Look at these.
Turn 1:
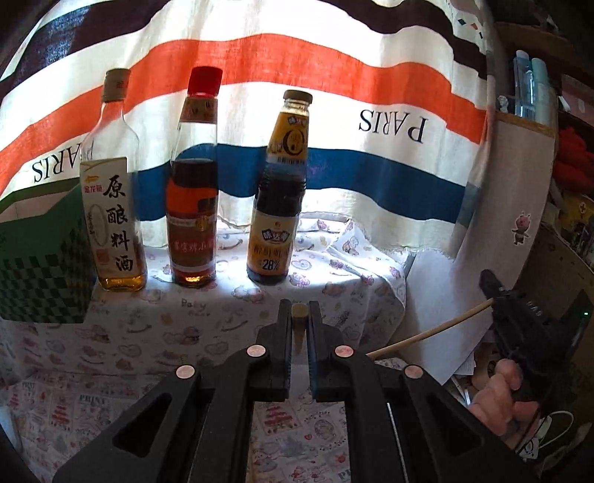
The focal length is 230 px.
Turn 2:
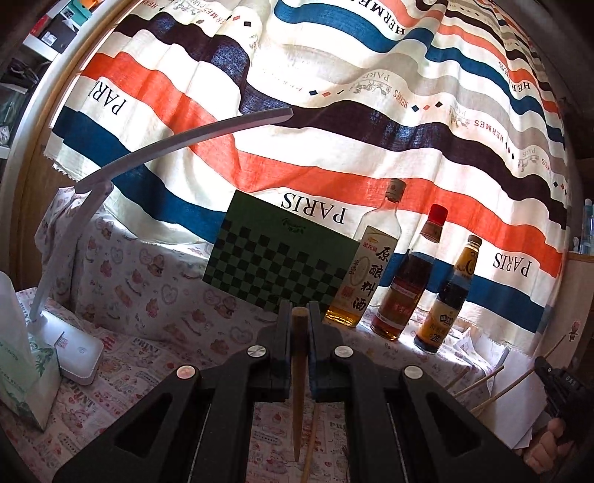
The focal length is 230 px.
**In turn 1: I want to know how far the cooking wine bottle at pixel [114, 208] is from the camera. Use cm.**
17.6 centimeters

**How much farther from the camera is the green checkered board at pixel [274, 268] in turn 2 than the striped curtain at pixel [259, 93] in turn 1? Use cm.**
8.0 centimeters

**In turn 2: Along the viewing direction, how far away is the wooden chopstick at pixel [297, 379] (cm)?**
10.3 centimeters

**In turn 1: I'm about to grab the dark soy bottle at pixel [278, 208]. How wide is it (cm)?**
5.3 centimeters

